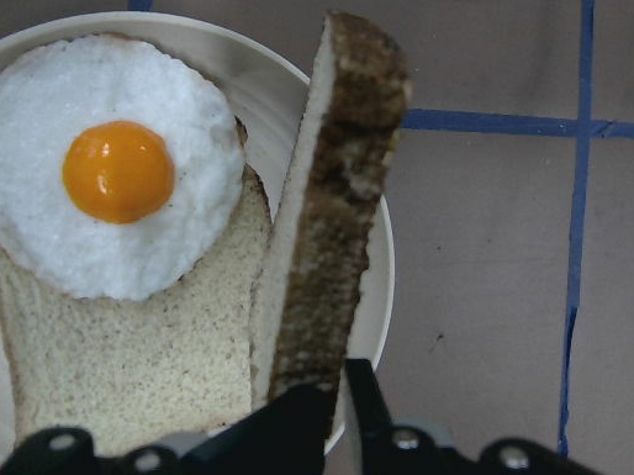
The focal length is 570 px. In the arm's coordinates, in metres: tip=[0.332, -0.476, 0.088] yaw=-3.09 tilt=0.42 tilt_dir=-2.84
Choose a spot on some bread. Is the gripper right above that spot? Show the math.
Bread: at (307, 295)
Where the gripper would land: (244, 334)
Gap right in the image ≈ -0.016 m, after correcting for the viewing angle (in raw pixels, the point is right of the landing spot)
Gap up in the image ≈ 0.033 m
Image right, in the arm's axes = (cos(yaw), sin(yaw)) = (cos(-3.09), sin(-3.09)) = (-0.999, -0.052)
Image up, in the arm's axes = (-sin(yaw), cos(yaw)) = (0.052, -0.999)
Move = gap right * image right + gap up * image up = -0.016 * (-0.999, -0.052) + 0.033 * (0.052, -0.999) = (0.018, -0.032) m
Goal = tip + move = (0.332, -0.476) + (0.018, -0.032) = (0.350, -0.508) m
Length of the move = sqrt(0.018^2 + (-0.032)^2) = 0.037 m
Lined up (within 0.02 m)? 0.037 >= 0.02, so no
